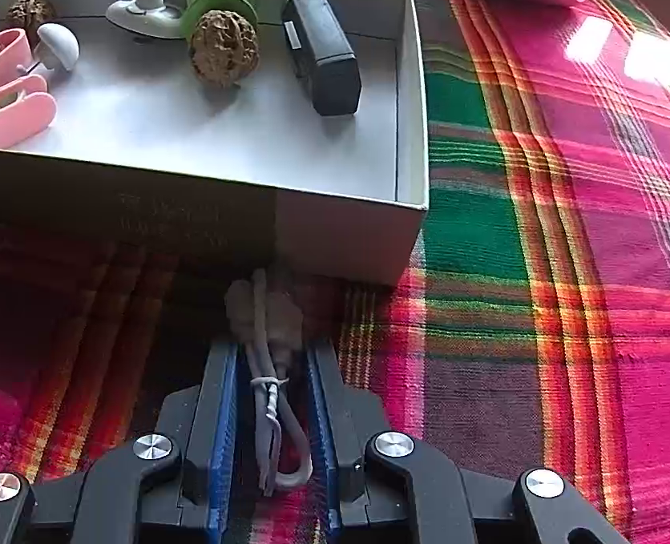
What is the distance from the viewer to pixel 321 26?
0.177 m

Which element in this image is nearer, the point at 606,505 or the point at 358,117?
the point at 606,505

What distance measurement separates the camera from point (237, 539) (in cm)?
10.4

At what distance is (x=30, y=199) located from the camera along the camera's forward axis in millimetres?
130

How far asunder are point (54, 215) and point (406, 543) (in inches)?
5.28

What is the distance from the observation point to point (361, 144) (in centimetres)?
18.0

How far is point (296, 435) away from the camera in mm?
114

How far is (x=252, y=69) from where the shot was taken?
200 mm

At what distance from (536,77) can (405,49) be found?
3.35 inches

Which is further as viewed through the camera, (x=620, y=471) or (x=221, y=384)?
(x=620, y=471)

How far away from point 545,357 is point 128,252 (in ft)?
0.435

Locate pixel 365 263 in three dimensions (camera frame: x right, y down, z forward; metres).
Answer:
(0.009, -0.002, 0.138)

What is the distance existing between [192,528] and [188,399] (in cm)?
3.1

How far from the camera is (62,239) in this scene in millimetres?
143

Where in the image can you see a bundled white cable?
(268,331)

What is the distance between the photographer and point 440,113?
0.200m

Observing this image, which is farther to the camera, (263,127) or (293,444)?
(263,127)

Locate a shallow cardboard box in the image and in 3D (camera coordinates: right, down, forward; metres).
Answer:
(349, 222), at (0.004, -0.012, 0.124)

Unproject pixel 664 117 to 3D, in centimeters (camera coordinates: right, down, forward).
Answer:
(19.6, -8.2, 23.0)
